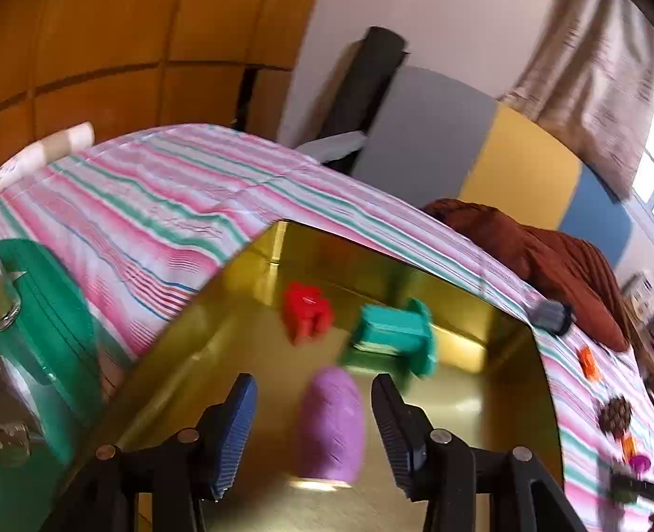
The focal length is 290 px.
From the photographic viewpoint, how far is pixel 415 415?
8.2 centimetres

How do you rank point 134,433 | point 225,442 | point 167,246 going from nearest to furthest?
point 225,442 < point 134,433 < point 167,246

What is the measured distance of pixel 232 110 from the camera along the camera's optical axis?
3.129 ft

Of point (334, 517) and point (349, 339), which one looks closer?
point (334, 517)

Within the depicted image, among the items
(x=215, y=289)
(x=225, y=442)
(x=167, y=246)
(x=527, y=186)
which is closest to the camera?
(x=225, y=442)

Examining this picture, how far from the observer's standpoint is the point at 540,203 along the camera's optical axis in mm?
797

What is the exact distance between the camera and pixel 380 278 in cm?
26.1

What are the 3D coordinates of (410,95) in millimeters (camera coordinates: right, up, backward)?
(296, 610, -865)

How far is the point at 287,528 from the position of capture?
10.7 cm

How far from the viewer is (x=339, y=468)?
12.3cm

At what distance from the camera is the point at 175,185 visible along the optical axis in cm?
35.3

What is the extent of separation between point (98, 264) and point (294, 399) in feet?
0.687

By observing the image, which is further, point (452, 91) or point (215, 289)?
point (452, 91)

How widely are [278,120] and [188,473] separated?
1480 mm

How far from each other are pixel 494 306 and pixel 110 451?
29.3 centimetres

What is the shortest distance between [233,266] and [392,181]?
2.932ft

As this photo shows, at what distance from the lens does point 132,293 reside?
0.200 meters

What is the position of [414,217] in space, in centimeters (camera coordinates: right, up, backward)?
(14.6, 8.4, -46.7)

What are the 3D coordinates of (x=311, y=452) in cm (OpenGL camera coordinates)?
(-0.7, -9.5, -12.7)

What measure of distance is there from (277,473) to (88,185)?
1.442ft

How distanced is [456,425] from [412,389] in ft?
0.160

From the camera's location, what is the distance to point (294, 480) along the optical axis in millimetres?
132

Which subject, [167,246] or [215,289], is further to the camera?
[167,246]
